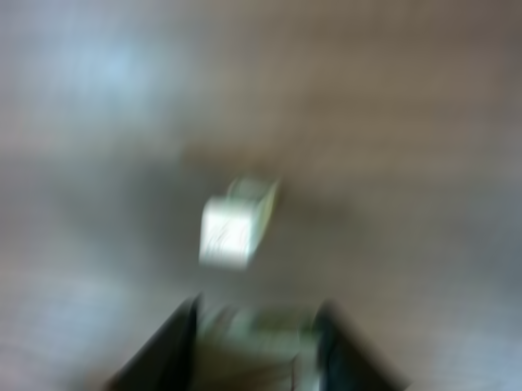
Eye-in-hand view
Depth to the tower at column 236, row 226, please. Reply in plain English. It's about 20.5 cm away.
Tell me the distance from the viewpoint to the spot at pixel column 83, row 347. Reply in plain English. Approximately 38.6 cm.
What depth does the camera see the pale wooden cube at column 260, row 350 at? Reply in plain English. 8.1 cm, roughly.
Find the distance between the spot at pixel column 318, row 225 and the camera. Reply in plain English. 32.1 cm or so.
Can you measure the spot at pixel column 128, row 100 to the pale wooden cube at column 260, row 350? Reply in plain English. My estimate is 30.6 cm.
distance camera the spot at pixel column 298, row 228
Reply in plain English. I'd estimate 32.4 cm.
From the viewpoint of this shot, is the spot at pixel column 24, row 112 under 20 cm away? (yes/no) no
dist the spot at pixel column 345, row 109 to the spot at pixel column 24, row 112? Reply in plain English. That's roughly 31.5 cm.
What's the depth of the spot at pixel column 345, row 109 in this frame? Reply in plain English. Roughly 30.1 cm from the viewpoint.
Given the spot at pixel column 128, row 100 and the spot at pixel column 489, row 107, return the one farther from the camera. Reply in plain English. The spot at pixel column 128, row 100, I'd say.
